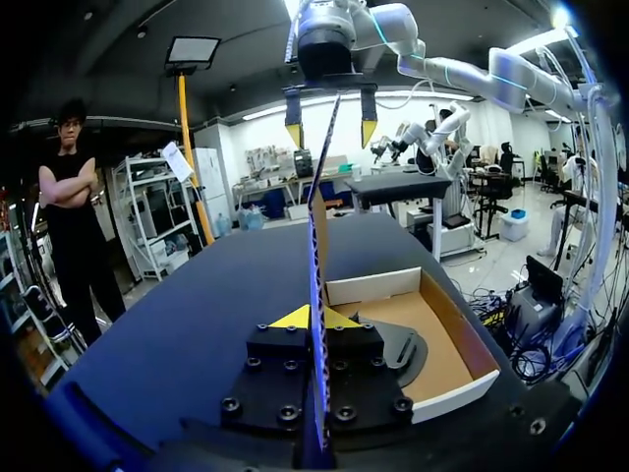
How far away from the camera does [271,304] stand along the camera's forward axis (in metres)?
0.312

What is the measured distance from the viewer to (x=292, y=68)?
3.556 m

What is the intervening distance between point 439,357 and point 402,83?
534.3 cm

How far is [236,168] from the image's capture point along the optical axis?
481.0cm

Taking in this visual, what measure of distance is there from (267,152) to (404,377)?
5204 mm

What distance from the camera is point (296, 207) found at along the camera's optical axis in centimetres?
418.3

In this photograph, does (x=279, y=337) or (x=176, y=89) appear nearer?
(x=279, y=337)

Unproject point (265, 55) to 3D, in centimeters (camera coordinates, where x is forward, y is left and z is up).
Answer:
(273.2, 93.2, 324.2)

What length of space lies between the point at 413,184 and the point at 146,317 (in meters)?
1.477

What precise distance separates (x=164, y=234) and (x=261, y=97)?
3565mm

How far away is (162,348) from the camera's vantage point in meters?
0.214

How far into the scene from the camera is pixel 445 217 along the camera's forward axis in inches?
65.35

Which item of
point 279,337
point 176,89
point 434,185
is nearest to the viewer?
point 279,337

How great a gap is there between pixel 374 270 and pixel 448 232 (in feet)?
5.030

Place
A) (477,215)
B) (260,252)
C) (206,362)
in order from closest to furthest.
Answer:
(206,362)
(260,252)
(477,215)

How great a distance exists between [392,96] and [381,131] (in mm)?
1028

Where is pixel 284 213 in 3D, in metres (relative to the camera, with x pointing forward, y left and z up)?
(4.587, 0.708, 0.382)

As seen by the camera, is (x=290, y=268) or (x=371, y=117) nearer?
(x=371, y=117)

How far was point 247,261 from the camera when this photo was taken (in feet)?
1.663

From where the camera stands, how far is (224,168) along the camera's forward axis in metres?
4.315

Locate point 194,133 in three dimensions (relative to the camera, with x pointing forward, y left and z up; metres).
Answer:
(4.111, 3.043, 2.436)

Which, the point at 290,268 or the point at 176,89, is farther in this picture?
the point at 176,89

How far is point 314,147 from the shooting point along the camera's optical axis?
455.3cm
